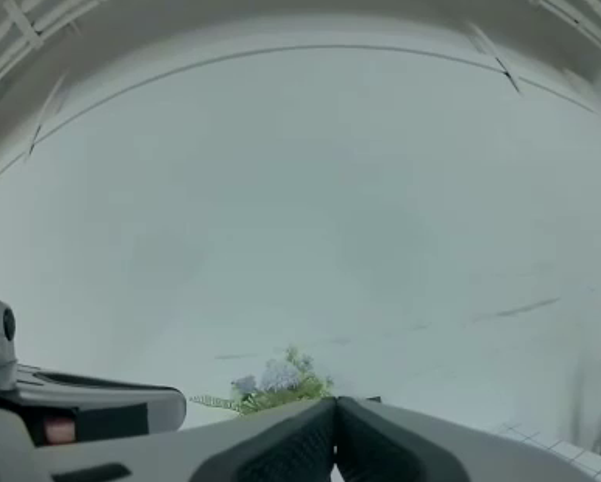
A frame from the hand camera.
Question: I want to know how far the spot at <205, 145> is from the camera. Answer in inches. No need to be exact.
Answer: Maybe 29 inches.

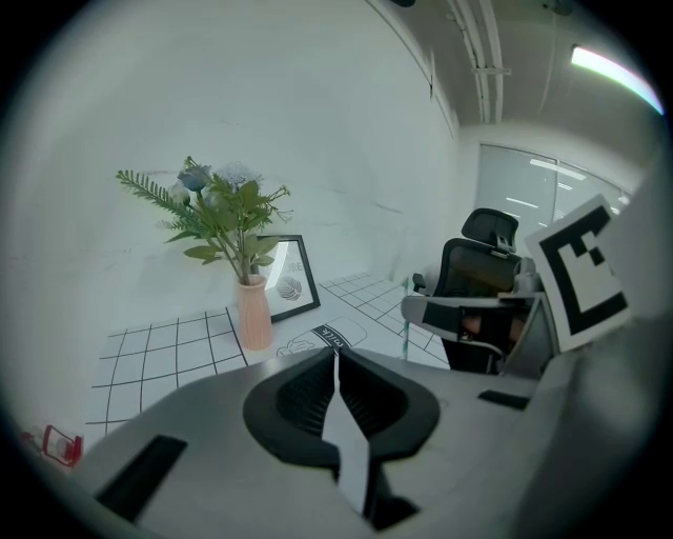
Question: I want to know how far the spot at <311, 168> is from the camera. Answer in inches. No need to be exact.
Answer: Maybe 16 inches.

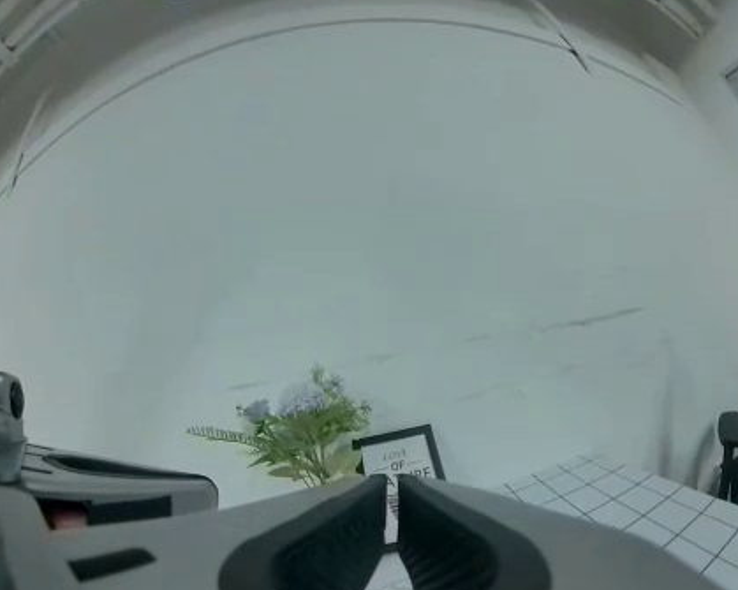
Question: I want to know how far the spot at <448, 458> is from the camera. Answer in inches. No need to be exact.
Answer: Maybe 18 inches.

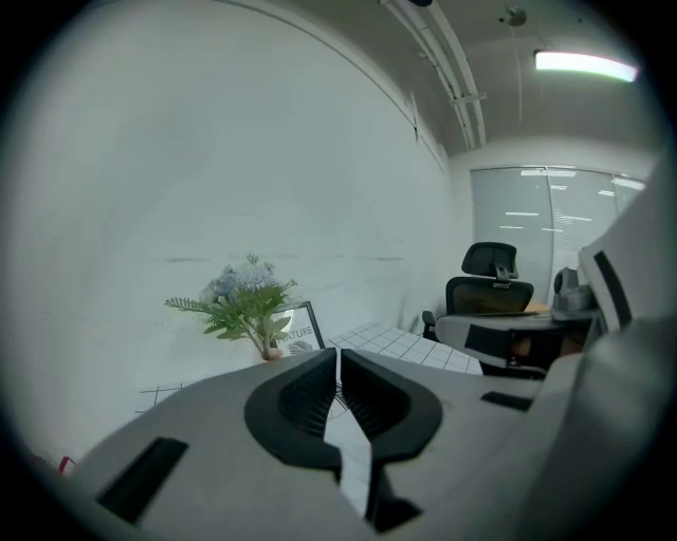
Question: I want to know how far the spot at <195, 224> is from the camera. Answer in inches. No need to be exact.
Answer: Maybe 11 inches.

